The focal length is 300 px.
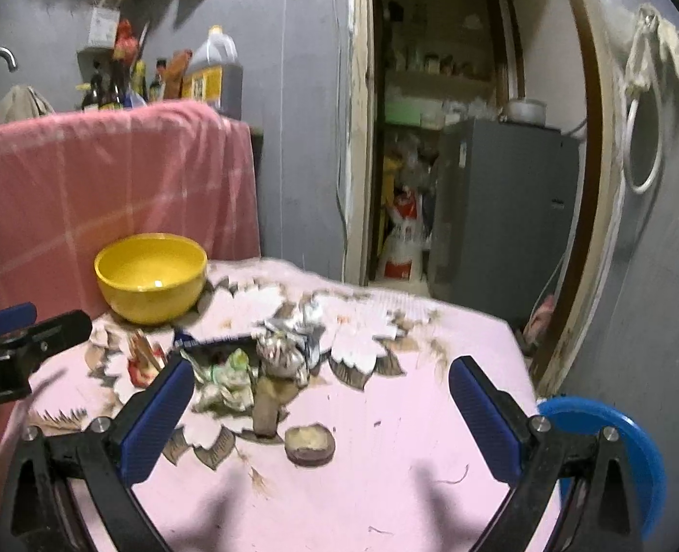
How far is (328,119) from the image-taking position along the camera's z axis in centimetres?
61.1

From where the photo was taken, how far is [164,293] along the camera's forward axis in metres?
0.254

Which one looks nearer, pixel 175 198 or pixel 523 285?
pixel 175 198

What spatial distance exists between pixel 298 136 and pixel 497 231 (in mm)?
770

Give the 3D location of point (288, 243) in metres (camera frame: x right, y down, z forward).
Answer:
(-0.126, -0.083, 0.736)

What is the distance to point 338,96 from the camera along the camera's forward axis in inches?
23.03

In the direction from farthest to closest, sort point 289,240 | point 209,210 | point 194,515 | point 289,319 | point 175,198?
point 289,240 → point 209,210 → point 175,198 → point 289,319 → point 194,515

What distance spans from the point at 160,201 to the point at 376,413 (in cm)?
37.9

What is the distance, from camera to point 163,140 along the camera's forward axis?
32.6 cm

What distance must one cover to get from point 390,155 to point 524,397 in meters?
1.517

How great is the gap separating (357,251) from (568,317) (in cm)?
69.9

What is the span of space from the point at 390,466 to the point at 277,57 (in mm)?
775

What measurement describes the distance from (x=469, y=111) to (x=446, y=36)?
551 millimetres

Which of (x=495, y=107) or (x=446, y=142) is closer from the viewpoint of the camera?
(x=446, y=142)

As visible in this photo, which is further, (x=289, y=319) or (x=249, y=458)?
(x=289, y=319)

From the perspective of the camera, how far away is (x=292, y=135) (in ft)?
2.079

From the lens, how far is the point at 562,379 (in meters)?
0.736

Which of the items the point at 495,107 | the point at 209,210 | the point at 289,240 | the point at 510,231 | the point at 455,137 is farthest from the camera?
the point at 495,107

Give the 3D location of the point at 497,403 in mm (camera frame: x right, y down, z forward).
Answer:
(50, 39, 77)

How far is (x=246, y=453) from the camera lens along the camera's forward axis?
0.161 m

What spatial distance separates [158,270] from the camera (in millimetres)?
346

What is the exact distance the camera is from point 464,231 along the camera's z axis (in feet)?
3.257

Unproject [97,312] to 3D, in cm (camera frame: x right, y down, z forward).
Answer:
(-29.4, 4.5, 27.2)
